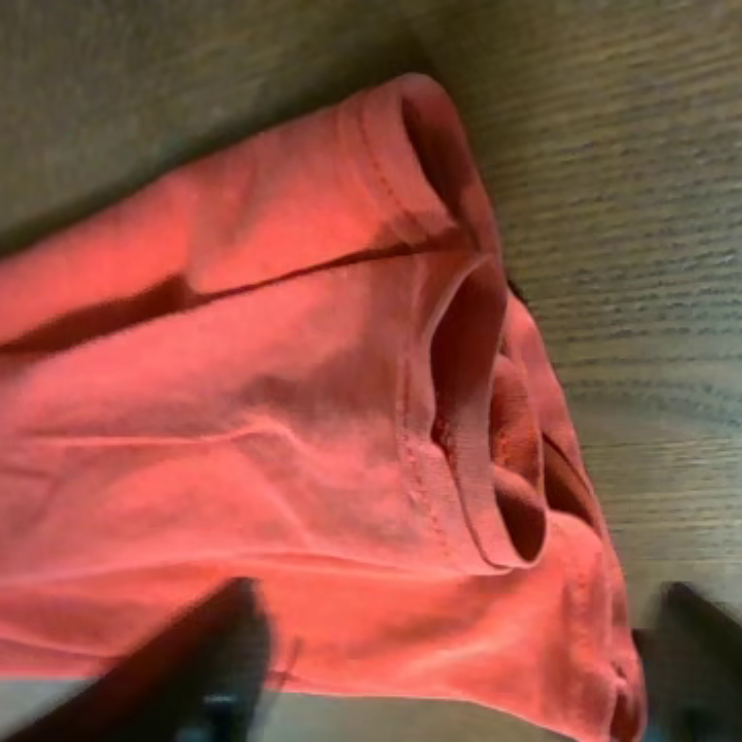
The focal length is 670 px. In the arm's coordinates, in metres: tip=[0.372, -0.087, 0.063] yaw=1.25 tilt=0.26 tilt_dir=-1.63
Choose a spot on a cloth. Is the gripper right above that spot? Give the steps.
Cloth: pixel (229, 390)
Where the gripper would land: (496, 489)
Error right in the image ~ -0.071 m
Error up in the image ~ -0.006 m (measured in the arm's xy plane; from this camera angle, the point appears above the landing spot)
Image right, in the arm's axes = (cos(yaw), sin(yaw)) = (cos(1.25), sin(1.25)) = (0.315, 0.949)
Image up, in the arm's axes = (-sin(yaw), cos(yaw)) = (-0.949, 0.315)
Move = error right * image right + error up * image up = -0.071 * (0.315, 0.949) + (-0.006) * (-0.949, 0.315) = (-0.017, -0.069) m
Goal = tip + move = (0.372, -0.087) + (-0.017, -0.069) = (0.355, -0.156) m
Distance to move = sqrt((-0.017)**2 + (-0.069)**2) = 0.071 m
Lined up (within 0.02 m)? 0.071 >= 0.02, so no
